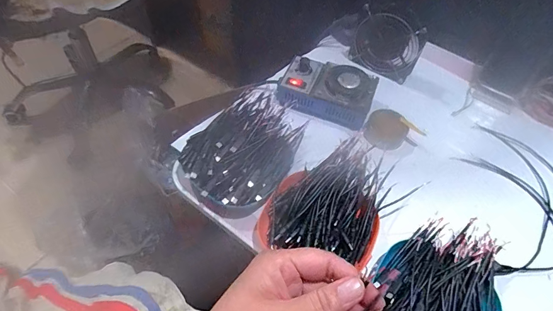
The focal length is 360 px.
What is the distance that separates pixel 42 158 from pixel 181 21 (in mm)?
670

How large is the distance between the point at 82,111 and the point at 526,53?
3.846ft

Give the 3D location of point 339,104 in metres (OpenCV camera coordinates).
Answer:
(0.101, -0.082, 0.569)

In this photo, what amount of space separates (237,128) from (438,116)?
1.123 ft

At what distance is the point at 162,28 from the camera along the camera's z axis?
1336 mm

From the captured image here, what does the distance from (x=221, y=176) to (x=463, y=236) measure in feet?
1.017

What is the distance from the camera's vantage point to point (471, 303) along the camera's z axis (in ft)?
1.281

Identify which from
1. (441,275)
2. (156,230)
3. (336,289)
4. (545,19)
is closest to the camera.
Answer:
(336,289)

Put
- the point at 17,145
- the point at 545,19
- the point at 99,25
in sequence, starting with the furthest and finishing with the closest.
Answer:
the point at 99,25
the point at 17,145
the point at 545,19

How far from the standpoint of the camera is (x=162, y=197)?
80.5cm

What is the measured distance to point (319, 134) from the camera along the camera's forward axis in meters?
0.560

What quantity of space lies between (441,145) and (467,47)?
0.711ft

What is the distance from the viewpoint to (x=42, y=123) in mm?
1134

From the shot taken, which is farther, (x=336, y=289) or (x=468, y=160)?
(x=468, y=160)

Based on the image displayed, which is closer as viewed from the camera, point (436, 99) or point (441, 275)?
point (441, 275)

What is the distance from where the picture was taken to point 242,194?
0.468m

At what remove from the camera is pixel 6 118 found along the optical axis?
1138mm

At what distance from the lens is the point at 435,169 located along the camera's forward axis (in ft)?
1.796

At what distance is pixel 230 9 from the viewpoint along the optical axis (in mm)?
1250

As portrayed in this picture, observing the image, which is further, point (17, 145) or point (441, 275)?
point (17, 145)

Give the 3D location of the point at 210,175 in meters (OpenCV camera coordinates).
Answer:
(-0.086, 0.026, 0.470)

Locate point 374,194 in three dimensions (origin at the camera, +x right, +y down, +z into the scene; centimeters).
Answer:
(12.7, 5.0, 46.3)

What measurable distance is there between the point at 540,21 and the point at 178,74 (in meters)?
1.145
